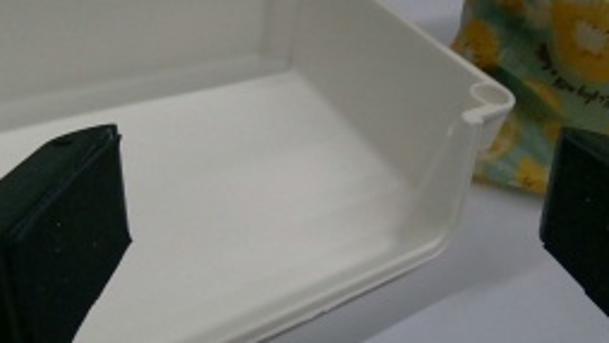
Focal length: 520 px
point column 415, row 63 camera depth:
26.3 centimeters.
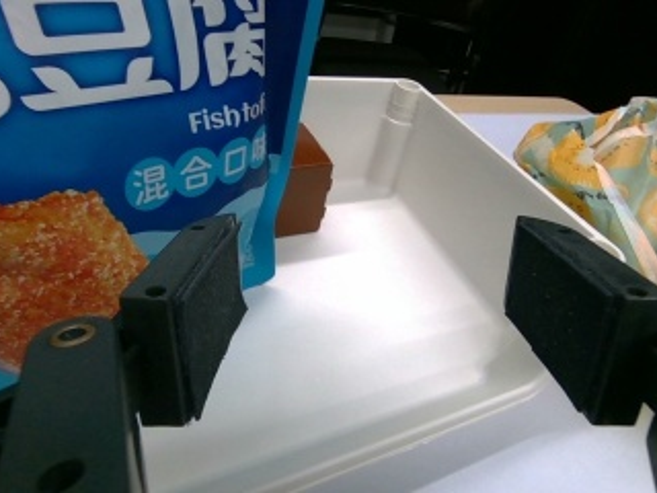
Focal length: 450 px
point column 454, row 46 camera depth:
134.7 centimeters.
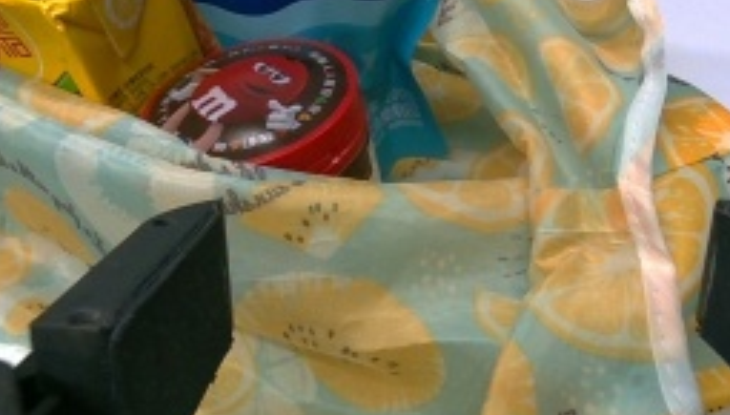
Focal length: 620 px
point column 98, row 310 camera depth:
6.9 centimeters.
